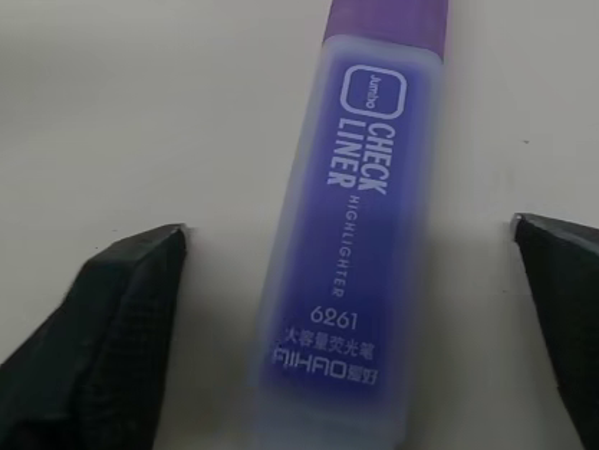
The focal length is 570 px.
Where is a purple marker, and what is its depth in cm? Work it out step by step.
Location: (358, 209)
Opposite edges: (285, 195), (427, 209)
Size in pixels = √((427 − 285)² + (209 − 195)²) = 143 px
Real size ≈ 2.4 cm
Depth = focal length × real size ÷ size in pixels = 570 × 2.4 ÷ 143 = 9.6 cm
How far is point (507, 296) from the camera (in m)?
0.101
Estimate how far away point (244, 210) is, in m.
0.108
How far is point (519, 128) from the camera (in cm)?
11.9
